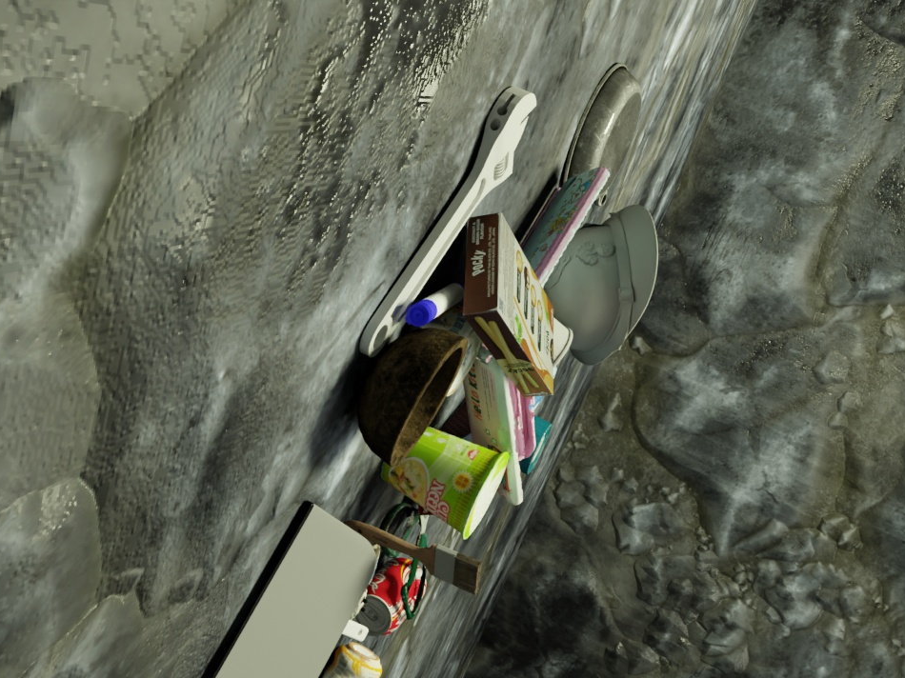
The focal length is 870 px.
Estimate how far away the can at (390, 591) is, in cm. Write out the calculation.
Edges: (409, 557), (373, 636)
Actual size parallel to the image plane ≈ 10.5 cm
Size in pixels = √((409 - 373)² + (636 - 557)²) = 87 px
Distance from the camera = focal length × actual size / size in pixels = 870 × 10.5 / 87 = 105.0 cm
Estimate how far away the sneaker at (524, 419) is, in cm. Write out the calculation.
Edges: (463, 399), (545, 442)
Actual size parallel to the image plane ≈ 12.1 cm
Size in pixels = √((545 - 463)² + (442 - 399)²) = 93 px
Distance from the camera = focal length × actual size / size in pixels = 870 × 12.1 / 93 = 113.2 cm
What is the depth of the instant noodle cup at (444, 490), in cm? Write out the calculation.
Edges: (383, 463), (478, 526)
Actual size parallel to the image plane ≈ 11.7 cm
Size in pixels = √((478 - 383)² + (526 - 463)²) = 114 px
Distance from the camera = focal length × actual size / size in pixels = 870 × 11.7 / 114 = 89.3 cm
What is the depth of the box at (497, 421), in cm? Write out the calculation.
Edges: (498, 365), (508, 500)
Actual size parallel to the image plane ≈ 14.7 cm
Size in pixels = √((508 - 498)² + (500 - 365)²) = 135 px
Distance from the camera = focal length × actual size / size in pixels = 870 × 14.7 / 135 = 94.7 cm
